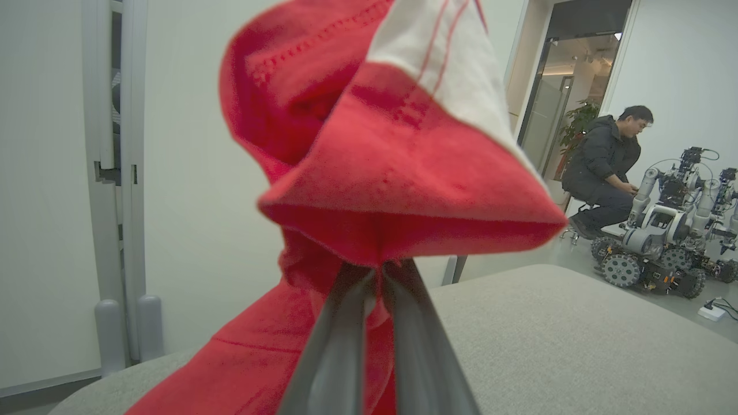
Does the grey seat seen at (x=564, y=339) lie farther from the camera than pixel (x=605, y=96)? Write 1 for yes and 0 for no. 0
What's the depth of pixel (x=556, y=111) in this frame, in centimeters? 381.9 centimeters
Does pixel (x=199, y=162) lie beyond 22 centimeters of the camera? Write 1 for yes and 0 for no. 1
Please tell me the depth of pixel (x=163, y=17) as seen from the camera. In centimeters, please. 44.0 centimeters
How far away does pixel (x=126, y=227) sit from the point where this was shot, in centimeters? 50.3 centimeters
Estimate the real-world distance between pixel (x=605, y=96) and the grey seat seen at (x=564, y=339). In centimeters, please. 369.9 centimeters
